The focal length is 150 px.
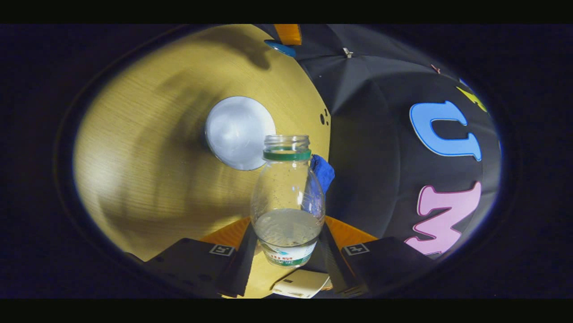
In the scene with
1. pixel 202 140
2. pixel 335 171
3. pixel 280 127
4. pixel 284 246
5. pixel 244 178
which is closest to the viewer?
pixel 284 246

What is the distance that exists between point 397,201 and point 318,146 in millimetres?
335

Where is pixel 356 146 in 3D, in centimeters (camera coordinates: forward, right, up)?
(49.3, 26.4, 7.8)

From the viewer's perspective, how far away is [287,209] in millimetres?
93

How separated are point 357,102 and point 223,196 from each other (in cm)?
55.2

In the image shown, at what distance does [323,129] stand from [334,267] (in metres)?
0.518

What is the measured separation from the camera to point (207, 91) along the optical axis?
0.123m

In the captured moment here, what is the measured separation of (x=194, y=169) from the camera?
0.121m

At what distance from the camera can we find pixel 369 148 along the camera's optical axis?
456 mm

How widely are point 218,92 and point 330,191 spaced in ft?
1.636

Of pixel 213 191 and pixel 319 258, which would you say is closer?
pixel 213 191

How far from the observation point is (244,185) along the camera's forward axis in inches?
7.22

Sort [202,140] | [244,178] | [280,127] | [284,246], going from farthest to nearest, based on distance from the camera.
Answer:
[280,127] > [244,178] > [202,140] > [284,246]

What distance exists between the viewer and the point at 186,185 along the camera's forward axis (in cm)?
11.2

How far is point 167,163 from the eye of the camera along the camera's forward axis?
0.310 ft

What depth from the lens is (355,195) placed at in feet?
1.424

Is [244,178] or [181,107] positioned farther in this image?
[244,178]

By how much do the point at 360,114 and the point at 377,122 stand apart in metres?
0.076

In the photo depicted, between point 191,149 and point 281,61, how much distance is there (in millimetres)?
315

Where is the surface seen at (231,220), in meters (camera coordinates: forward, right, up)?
(0.161, -0.073, -0.082)

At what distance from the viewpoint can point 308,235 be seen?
0.319ft

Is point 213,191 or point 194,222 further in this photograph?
point 213,191

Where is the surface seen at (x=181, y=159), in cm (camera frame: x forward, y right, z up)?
(10.7, -10.2, 0.7)
